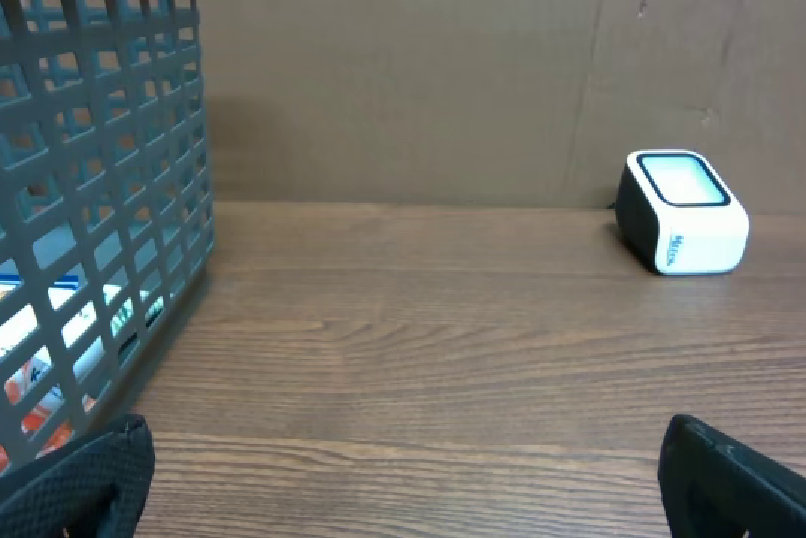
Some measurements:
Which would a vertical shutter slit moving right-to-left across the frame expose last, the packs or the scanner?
the packs
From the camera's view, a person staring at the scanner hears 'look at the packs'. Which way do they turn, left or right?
left
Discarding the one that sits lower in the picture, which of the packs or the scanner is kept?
the scanner
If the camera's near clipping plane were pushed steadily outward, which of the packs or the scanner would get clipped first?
the packs
